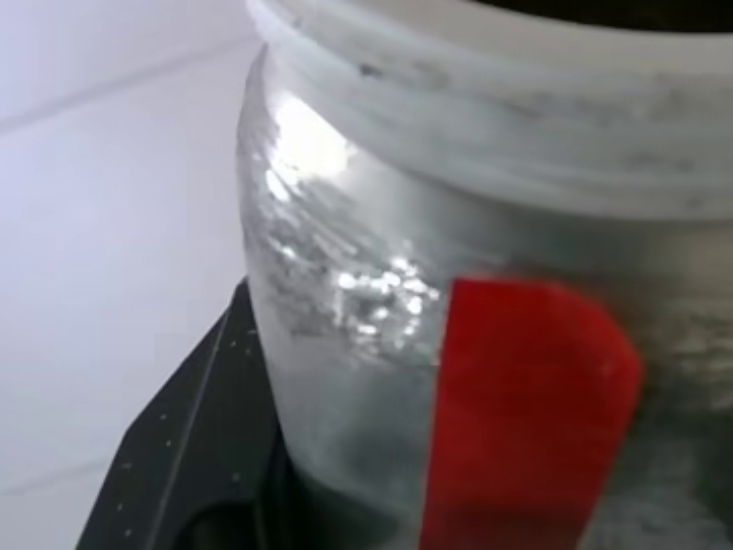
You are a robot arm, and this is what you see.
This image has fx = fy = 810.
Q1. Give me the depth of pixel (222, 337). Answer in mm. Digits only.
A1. 72

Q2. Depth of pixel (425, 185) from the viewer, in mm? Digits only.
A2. 51

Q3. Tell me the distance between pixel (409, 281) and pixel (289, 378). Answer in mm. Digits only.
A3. 13

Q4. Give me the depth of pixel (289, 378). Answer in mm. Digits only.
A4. 60

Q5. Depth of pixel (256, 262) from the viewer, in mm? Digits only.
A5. 59

